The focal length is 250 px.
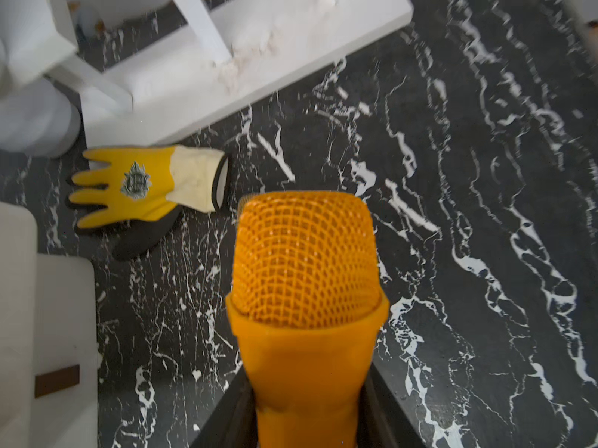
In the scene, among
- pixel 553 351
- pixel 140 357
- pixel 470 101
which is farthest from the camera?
pixel 140 357

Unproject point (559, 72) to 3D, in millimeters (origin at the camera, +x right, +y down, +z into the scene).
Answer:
(277, -149, 256)

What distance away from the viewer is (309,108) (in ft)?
1.056

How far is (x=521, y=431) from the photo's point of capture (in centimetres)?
21.1

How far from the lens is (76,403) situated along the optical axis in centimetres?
28.8

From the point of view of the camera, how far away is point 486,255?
0.242m

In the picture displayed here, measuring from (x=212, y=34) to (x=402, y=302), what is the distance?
0.363 m

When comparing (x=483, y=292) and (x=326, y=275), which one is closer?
(x=326, y=275)

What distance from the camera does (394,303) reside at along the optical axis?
255 mm

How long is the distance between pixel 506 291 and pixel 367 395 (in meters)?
0.238

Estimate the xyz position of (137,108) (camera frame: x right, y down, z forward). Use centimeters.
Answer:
(-23.0, -15.4, 37.1)

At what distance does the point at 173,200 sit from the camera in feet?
1.015

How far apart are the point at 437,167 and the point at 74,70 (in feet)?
1.388

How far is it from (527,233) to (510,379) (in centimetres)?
12.9

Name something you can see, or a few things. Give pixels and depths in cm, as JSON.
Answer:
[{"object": "orange microphone", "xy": [304, 271], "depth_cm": 6.8}]

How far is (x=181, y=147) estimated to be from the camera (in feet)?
1.056

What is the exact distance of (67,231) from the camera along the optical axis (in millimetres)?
378

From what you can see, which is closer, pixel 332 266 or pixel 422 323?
pixel 332 266
